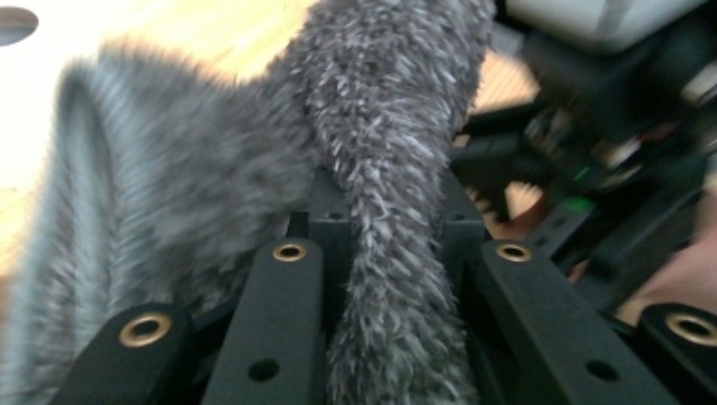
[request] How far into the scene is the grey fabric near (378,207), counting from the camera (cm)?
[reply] Roughly 8.4 cm from the viewpoint.
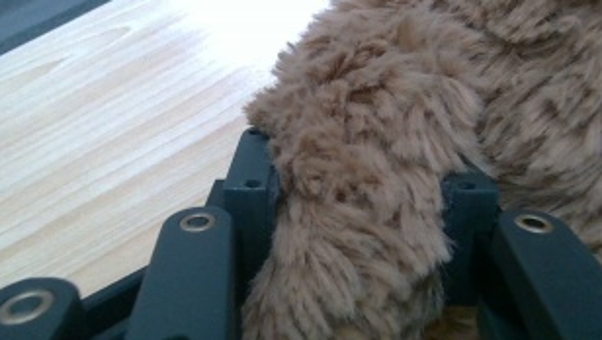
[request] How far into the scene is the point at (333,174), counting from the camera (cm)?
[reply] Roughly 8.8 cm from the viewpoint.
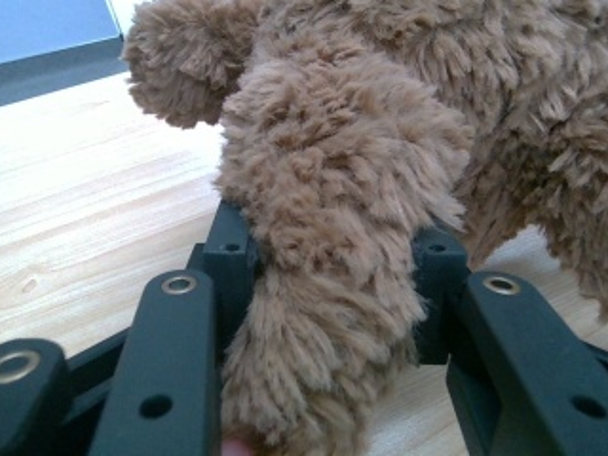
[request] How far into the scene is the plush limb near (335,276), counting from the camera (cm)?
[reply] Roughly 8.1 cm from the viewpoint.
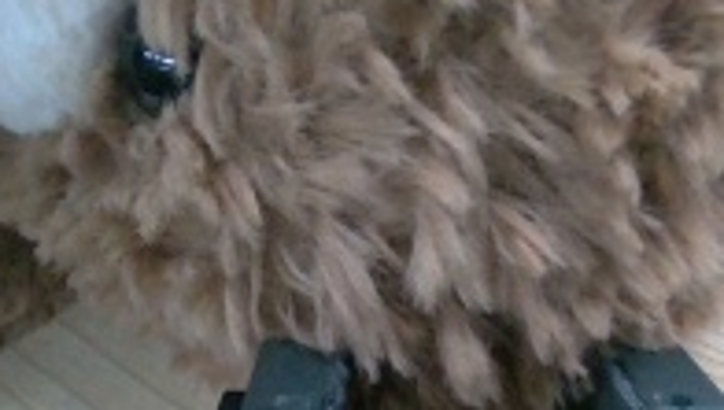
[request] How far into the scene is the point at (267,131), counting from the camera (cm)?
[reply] Roughly 7.3 cm from the viewpoint.
